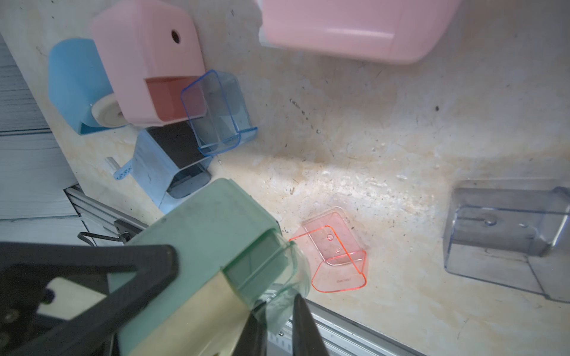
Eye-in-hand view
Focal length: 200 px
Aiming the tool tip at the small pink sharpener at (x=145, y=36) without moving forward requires 9 cm to the left and 11 cm up.
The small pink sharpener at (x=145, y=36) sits 13 cm from the camera.
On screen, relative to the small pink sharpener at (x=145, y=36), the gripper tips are lower.
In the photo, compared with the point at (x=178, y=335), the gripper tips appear higher.
